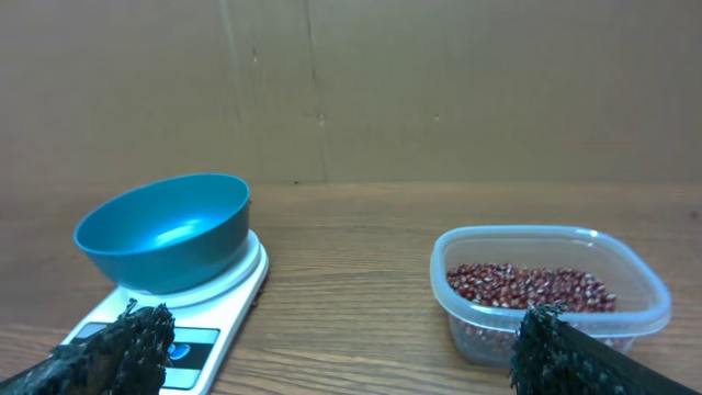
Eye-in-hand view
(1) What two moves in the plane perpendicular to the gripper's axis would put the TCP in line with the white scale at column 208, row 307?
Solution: left 13.6 cm / down 16.9 cm
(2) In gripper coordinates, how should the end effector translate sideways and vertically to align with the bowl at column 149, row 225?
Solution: left 23.8 cm / down 13.6 cm
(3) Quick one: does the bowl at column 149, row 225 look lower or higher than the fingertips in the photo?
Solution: higher
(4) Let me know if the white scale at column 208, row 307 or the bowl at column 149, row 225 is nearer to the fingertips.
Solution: the white scale
